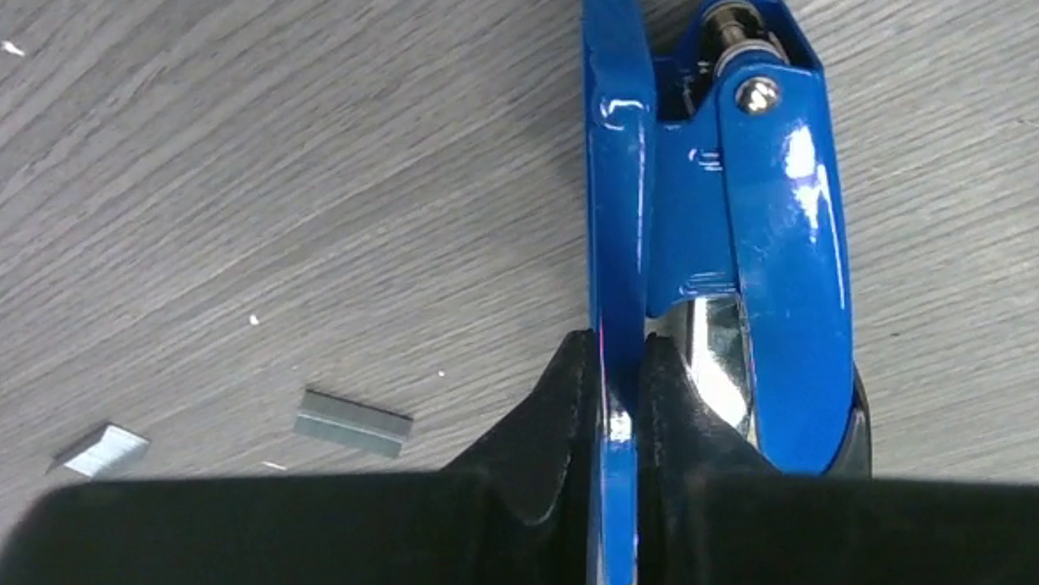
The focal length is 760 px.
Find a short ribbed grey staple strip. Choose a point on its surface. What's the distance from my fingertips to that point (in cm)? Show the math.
Where the fingertips would meet: at (615, 342), depth ≈ 14.9 cm
Short ribbed grey staple strip: at (336, 420), depth ≈ 20.5 cm
Forward = object depth − fingertip depth = 20.5 − 14.9 = 5.6 cm
Right of the fingertips ≈ -7.7 cm
Down from the fingertips ≈ 2.8 cm
Distance = √(forward² + right² + down²) = √(5.6² + (-7.7)² + 2.8²) = 9.9 cm
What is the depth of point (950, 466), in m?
0.217
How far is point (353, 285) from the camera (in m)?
0.169
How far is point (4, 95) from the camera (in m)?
0.135
